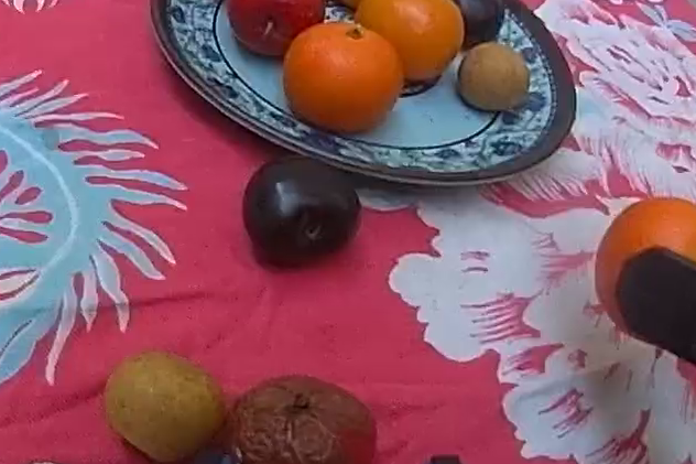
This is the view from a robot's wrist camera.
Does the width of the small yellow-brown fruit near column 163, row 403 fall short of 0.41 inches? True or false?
False.

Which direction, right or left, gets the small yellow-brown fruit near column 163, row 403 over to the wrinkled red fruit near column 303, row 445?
right

